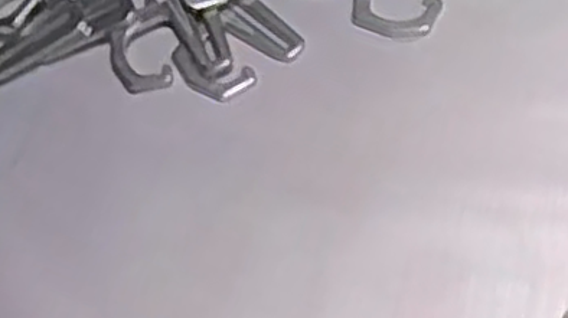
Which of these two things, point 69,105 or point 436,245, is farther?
point 69,105

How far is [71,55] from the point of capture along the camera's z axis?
0.459m

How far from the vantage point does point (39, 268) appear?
1.357 feet

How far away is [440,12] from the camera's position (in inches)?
17.44

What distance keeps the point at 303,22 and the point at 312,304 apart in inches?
5.36

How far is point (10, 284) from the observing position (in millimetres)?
413

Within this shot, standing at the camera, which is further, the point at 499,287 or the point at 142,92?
the point at 142,92

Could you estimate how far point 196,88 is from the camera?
1.454 feet

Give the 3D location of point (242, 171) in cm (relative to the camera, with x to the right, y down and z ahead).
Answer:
(-1.7, 0.5, 41.9)

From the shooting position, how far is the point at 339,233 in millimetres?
398

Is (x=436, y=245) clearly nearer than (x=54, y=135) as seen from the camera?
Yes

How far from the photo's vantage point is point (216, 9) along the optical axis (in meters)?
0.458

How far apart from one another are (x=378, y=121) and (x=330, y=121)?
0.021 meters

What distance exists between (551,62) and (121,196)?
19.1cm

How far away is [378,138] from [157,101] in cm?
9.9

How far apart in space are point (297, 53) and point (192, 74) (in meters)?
0.047

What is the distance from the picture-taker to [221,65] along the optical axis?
446 millimetres

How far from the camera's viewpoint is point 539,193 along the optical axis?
0.389 metres

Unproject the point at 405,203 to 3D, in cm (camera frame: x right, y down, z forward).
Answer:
(4.9, 1.8, 39.9)

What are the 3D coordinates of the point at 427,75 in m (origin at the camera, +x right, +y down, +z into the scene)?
(0.062, -0.036, 0.427)

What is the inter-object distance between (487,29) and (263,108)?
10.6 centimetres
